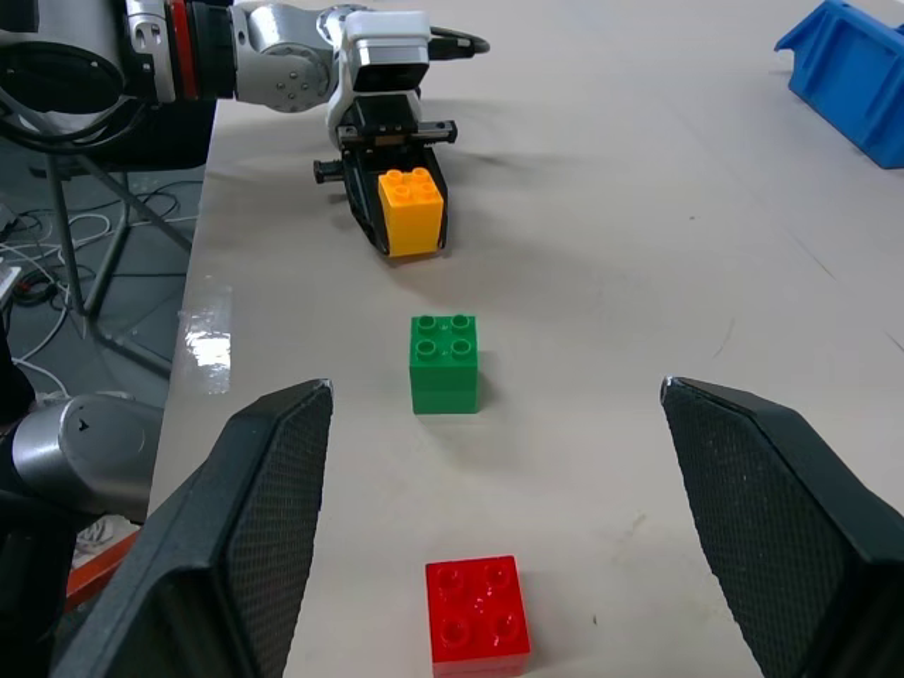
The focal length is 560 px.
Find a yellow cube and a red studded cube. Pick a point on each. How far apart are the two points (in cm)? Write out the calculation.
Yellow cube: pixel (410, 194), depth ≈ 28.6 cm
Red studded cube: pixel (475, 606), depth ≈ 17.3 cm
Gap across the image ≈ 16.2 cm
Depth gap = 28.6 − 17.3 = 11.3 cm
Distance = √(gap across the image² + depth gap²) = √(16.2² + 11.3²) = 19.8 cm
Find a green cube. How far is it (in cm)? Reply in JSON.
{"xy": [444, 363], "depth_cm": 22.4}
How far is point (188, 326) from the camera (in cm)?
29.2
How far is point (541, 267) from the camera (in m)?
0.313
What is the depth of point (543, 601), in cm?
19.0
